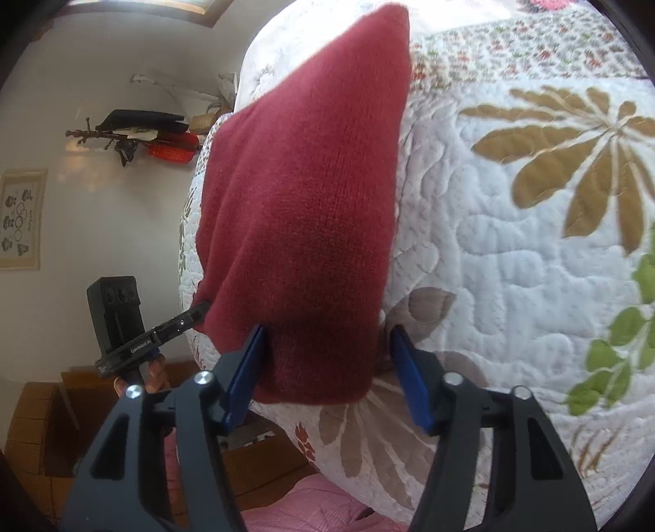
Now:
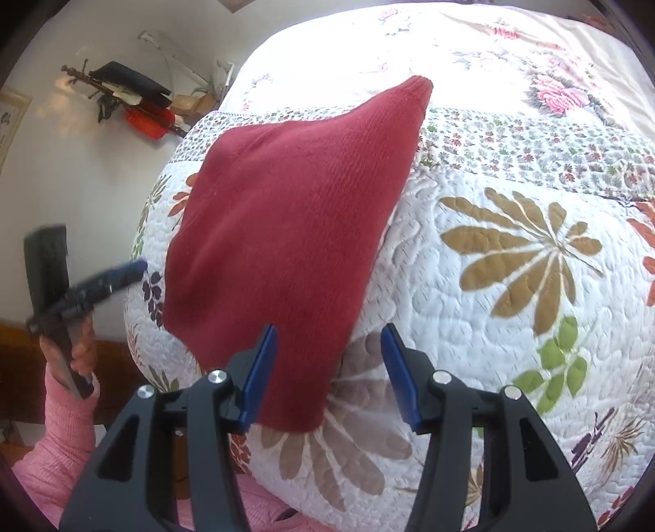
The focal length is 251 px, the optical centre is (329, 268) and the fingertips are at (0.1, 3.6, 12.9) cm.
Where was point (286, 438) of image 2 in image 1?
[343, 433]
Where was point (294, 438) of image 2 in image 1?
[350, 432]
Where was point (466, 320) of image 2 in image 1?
[533, 248]
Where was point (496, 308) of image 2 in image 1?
[568, 224]
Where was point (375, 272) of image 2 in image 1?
[404, 214]
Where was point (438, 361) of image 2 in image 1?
[507, 314]
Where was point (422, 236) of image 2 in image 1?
[450, 156]
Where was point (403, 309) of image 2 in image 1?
[448, 251]
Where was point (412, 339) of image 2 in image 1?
[467, 289]
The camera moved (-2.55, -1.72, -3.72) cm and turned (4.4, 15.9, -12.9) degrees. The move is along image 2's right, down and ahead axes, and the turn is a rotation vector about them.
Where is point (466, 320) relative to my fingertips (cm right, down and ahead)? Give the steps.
Same point in image 1: (533, 248)
Lens distortion: too large to triangulate
Depth ≈ 14.2 cm
Right of the camera ≈ 8.8 cm
Down from the camera ≈ 3.3 cm
Offset = (right, down, depth) - fingertips = (8.8, 3.3, 14.2) - (0.1, 3.6, 12.9) = (8.7, -0.3, 1.3) cm
Between the fingers? no
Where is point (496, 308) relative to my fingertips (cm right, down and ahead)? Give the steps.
Same point in image 1: (568, 224)
Lens distortion: too large to triangulate
Depth ≈ 13.4 cm
Right of the camera ≈ 10.8 cm
Down from the camera ≈ 2.6 cm
Offset = (right, down, depth) - fingertips = (10.8, 2.6, 13.4) - (0.1, 3.6, 12.9) = (10.7, -1.0, 0.5) cm
Between the fingers? no
